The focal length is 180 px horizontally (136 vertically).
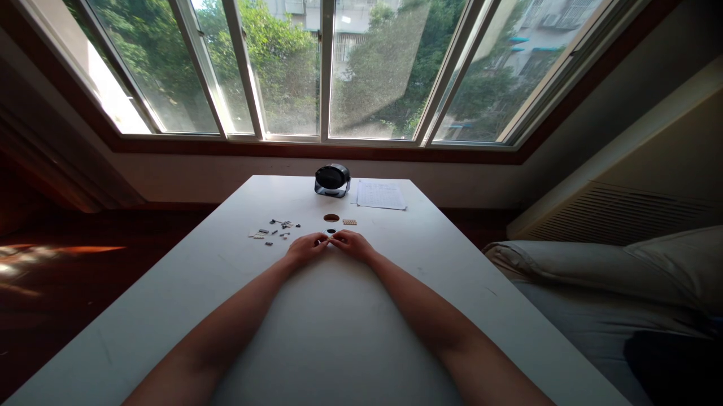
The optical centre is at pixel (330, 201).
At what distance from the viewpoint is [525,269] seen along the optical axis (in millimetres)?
871

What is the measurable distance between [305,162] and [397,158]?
2.544ft

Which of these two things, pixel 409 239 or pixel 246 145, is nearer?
pixel 409 239

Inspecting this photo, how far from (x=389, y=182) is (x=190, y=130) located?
59.33 inches

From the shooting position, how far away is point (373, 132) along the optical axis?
1.25 meters

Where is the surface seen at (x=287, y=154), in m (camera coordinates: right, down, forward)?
(-0.360, -0.525, 1.478)

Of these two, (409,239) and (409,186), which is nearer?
(409,239)

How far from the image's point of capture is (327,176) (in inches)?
29.88

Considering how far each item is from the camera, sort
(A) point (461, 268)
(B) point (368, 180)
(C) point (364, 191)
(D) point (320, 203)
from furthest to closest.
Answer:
(B) point (368, 180) > (C) point (364, 191) > (D) point (320, 203) > (A) point (461, 268)

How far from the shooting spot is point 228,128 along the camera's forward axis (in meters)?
1.30

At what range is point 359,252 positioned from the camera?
1.516 feet

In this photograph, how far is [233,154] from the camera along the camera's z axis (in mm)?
1491

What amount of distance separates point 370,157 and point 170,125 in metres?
1.53

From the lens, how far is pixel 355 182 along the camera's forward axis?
0.97 metres

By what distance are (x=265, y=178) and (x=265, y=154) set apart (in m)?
0.65

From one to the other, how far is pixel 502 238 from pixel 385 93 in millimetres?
2103

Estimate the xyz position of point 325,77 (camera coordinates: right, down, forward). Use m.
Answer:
(-0.026, -0.949, 1.009)

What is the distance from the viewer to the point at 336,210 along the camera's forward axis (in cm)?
72.6

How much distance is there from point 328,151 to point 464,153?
1.11m

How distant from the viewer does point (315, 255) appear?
462mm

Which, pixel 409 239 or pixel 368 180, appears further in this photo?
pixel 368 180

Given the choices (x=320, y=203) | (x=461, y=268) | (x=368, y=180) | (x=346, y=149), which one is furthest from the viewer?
(x=346, y=149)

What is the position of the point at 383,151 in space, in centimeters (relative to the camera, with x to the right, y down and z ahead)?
(41.7, -53.0, 138.8)
